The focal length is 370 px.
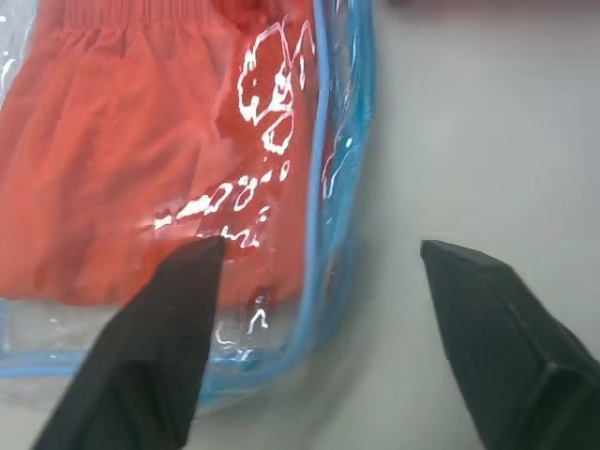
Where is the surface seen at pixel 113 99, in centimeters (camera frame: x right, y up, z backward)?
(-7.2, 4.9, -14.2)

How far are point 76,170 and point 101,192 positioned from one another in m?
0.014

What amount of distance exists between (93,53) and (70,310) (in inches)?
4.03

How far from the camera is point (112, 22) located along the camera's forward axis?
15.1 centimetres

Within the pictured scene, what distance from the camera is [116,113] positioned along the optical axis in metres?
0.140

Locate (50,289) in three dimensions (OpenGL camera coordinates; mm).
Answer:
(-89, -23, -131)

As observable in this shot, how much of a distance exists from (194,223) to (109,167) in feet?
0.141

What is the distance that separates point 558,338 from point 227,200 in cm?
9.6

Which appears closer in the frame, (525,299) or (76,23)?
(525,299)

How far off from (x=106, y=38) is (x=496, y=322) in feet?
0.557

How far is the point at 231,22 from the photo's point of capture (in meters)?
0.138

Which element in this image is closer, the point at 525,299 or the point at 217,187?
the point at 525,299

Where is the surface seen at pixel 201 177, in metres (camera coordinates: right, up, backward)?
(-0.034, 0.017, -0.128)

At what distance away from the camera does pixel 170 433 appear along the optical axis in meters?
0.068

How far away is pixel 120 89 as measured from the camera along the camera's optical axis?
0.142 meters

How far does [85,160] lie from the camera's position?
13.8 cm

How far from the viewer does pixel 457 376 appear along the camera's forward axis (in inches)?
3.14

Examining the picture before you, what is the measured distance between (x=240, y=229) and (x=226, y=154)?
28mm

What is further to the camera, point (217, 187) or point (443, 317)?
point (217, 187)

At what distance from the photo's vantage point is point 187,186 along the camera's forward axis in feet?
0.427

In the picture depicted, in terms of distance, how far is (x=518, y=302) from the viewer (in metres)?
0.066
